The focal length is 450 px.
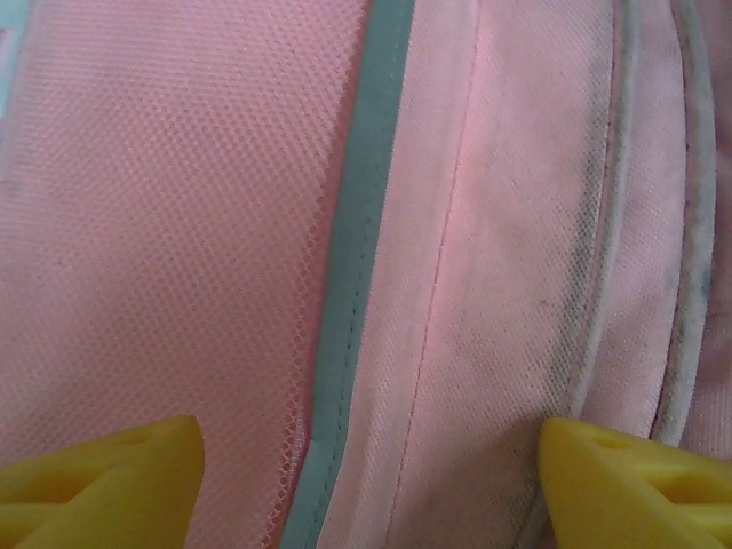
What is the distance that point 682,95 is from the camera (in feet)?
0.354

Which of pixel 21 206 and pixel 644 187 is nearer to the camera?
pixel 644 187

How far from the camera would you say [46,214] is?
12.5 cm

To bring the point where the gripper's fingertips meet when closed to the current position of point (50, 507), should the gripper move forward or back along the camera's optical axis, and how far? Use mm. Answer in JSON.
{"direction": "back", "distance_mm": 34}

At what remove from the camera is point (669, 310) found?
10.1 cm

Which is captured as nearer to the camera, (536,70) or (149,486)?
(149,486)

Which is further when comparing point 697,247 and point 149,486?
point 697,247

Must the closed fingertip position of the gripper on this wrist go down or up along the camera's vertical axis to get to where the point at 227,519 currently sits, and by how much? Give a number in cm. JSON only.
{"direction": "down", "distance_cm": 2.4}

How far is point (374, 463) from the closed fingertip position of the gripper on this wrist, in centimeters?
1.6

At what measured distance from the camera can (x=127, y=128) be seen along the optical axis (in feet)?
0.404

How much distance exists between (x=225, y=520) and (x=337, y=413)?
1.48 inches

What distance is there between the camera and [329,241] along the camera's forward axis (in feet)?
0.360

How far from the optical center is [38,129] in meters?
0.128

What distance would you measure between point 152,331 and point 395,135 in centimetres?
7.7

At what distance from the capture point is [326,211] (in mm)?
111

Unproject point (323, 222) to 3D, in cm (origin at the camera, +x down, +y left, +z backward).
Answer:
(-1.3, 1.0, -11.0)

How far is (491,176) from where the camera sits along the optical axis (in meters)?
0.108

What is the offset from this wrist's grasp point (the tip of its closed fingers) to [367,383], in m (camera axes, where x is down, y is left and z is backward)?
(-0.009, 0.001, -0.013)

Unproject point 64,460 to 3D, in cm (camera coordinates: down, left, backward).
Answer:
(2.9, 4.8, -7.2)

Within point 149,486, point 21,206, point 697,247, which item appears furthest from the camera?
point 21,206

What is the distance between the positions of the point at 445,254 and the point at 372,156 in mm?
30

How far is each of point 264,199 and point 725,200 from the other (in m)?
0.107

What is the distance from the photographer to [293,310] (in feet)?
0.359

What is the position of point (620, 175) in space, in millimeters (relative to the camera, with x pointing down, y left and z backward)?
(-23, -59, -103)

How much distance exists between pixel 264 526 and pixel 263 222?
73 millimetres

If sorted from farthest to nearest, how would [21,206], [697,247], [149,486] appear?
[21,206] → [697,247] → [149,486]

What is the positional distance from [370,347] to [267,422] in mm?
31
